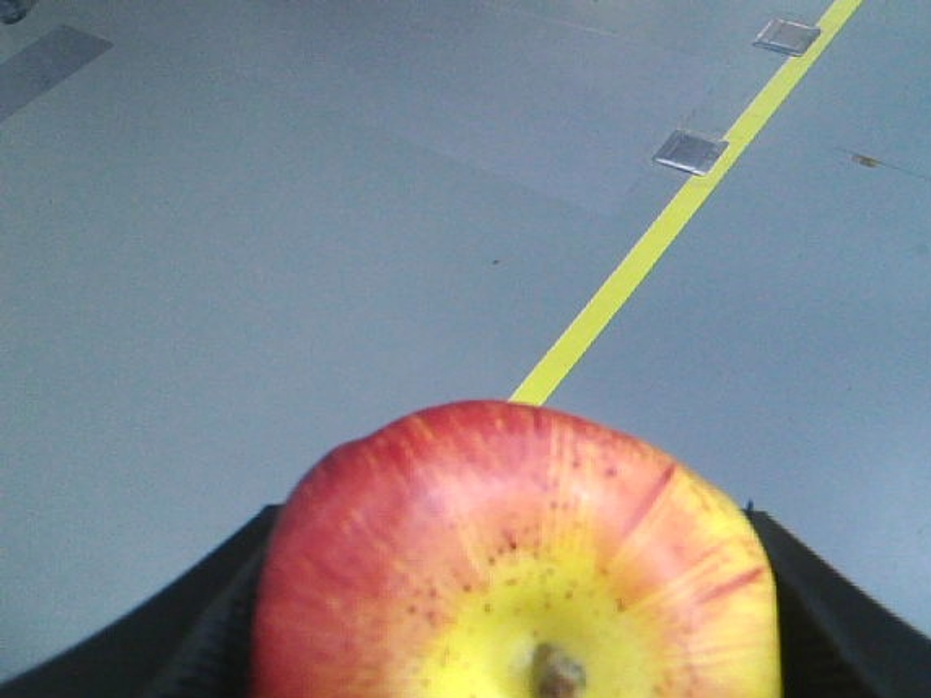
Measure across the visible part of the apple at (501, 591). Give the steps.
True span ≈ 6.0 cm
Edges: (259, 591), (773, 591)
Span in the image = 773 - 259 = 514 px
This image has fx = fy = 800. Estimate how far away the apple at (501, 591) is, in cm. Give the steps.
Distance from the camera = focal length * true span / span in the image = 800 * 6.0 / 514 = 9.3 cm
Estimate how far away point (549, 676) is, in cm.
9.0
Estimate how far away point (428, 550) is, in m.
0.092
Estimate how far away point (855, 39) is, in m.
1.836
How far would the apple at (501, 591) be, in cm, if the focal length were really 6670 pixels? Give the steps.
Distance from the camera = focal length * true span / span in the image = 6670 * 6.0 / 514 = 77.9 cm
